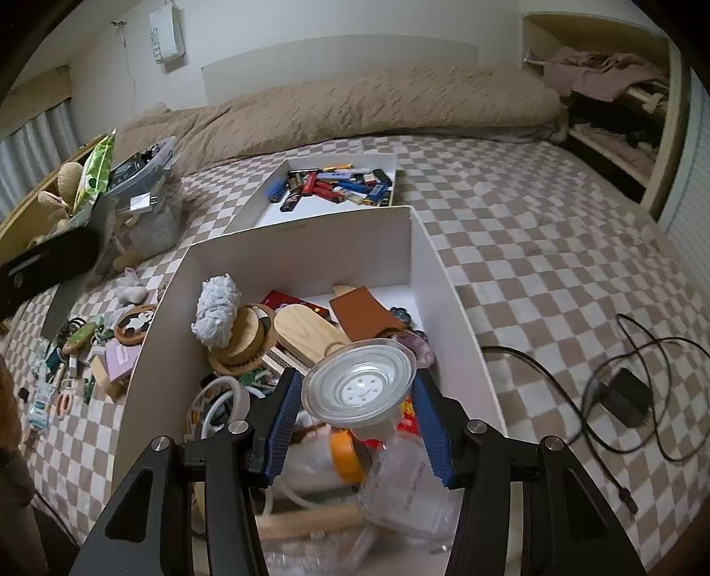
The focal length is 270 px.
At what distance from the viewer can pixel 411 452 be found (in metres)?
0.181

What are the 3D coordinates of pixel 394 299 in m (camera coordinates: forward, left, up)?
(0.340, -0.045, 0.008)

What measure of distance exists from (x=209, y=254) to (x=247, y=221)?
8.26 inches

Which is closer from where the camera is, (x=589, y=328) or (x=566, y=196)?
(x=589, y=328)

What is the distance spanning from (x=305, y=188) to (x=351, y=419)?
0.531 metres

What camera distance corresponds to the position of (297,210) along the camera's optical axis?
0.505m

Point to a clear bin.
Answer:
(147, 195)

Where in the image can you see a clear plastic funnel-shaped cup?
(360, 386)

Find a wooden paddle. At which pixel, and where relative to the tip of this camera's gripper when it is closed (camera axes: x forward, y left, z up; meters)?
[306, 330], offset (0.136, 0.051, 0.013)

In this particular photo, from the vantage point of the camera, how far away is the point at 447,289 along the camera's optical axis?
20.3 cm

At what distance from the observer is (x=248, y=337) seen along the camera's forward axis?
268 millimetres

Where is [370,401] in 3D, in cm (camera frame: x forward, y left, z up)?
(11.4, -0.6, -4.1)

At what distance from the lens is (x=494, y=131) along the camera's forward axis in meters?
0.678

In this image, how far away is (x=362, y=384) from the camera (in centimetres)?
12.4

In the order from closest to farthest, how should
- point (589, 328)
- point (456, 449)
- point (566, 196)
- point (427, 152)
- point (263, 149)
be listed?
point (456, 449), point (589, 328), point (566, 196), point (427, 152), point (263, 149)

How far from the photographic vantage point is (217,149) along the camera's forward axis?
0.736 meters

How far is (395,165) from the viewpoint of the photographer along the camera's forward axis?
556 millimetres

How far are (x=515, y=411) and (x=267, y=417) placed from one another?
0.250m

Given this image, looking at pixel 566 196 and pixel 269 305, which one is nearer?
pixel 269 305

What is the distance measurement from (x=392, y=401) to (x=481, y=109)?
2.961 feet
